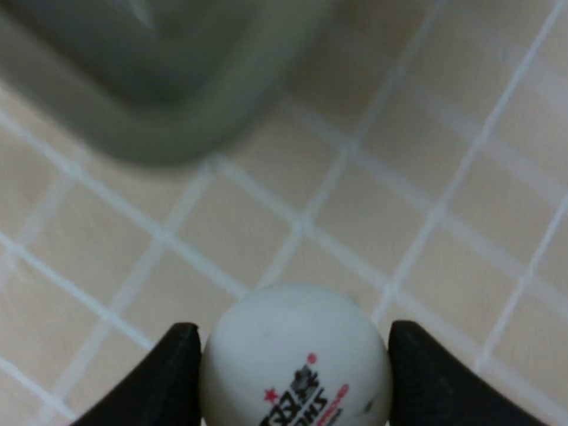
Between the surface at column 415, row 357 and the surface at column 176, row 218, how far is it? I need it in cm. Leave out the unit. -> 14.9
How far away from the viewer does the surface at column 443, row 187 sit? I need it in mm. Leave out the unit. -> 238
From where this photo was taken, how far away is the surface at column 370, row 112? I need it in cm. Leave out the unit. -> 23.8
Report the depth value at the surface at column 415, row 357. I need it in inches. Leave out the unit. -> 3.8
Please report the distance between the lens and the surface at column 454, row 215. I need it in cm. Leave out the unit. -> 23.7
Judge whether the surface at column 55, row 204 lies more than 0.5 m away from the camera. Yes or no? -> no
